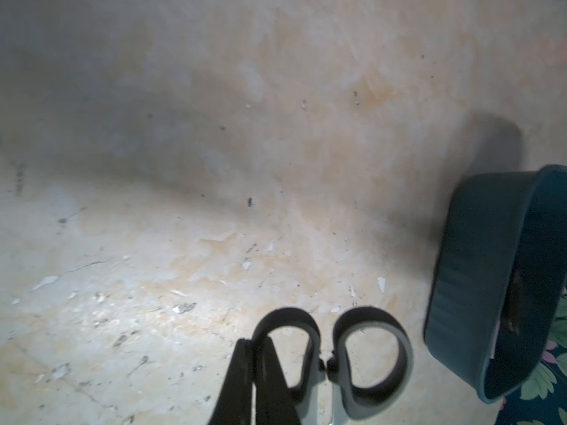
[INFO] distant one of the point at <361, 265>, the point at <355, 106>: point at <361, 265>
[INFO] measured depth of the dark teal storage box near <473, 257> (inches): 11
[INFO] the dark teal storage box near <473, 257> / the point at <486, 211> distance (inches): 2
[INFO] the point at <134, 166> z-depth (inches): 5
